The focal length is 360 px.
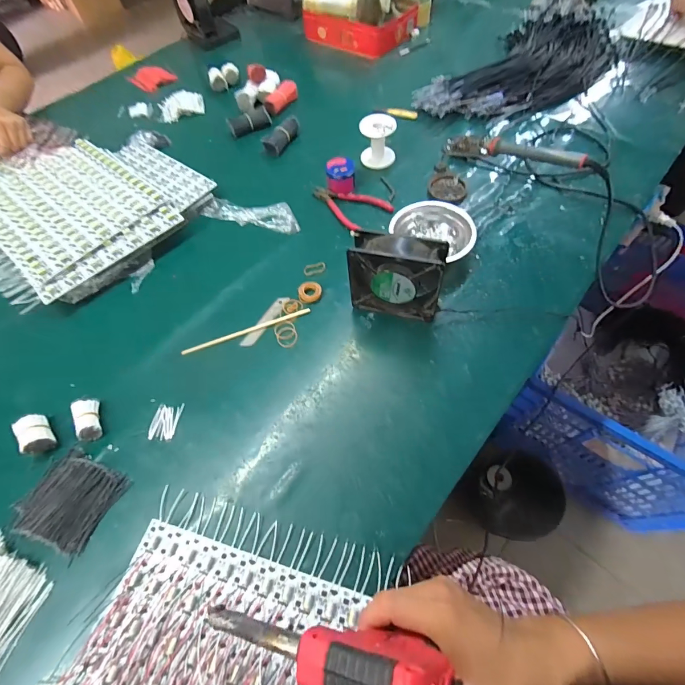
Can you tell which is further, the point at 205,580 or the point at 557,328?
the point at 557,328

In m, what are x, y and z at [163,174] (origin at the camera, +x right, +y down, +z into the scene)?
(-0.333, -0.313, 0.671)

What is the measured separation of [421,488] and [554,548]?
78.6 cm

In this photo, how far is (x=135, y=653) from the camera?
343 millimetres

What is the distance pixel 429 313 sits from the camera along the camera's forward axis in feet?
1.63

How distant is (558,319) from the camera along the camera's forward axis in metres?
0.50

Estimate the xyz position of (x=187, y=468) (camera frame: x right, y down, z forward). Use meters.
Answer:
(-0.188, 0.153, 0.437)

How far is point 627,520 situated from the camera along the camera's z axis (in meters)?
0.93

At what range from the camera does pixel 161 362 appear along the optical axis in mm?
514

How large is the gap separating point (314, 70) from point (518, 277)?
34.00 inches

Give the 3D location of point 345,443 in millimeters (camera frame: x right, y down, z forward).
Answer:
(3, 123, 437)

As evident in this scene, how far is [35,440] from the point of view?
44.1 cm

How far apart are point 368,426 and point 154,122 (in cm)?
82.5

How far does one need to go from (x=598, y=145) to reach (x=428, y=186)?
328 mm

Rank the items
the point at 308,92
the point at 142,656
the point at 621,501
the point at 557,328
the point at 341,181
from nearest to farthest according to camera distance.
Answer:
the point at 142,656, the point at 557,328, the point at 341,181, the point at 621,501, the point at 308,92

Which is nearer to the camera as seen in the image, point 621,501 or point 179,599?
point 179,599

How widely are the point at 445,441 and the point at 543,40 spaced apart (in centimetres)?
90.3

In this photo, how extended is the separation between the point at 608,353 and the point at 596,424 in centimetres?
56.3

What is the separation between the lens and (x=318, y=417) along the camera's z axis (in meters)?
0.46

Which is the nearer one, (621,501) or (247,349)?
(247,349)

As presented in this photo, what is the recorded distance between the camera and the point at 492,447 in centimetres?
97.8

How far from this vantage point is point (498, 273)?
54.8 cm

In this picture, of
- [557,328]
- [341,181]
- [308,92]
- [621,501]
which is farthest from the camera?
[308,92]
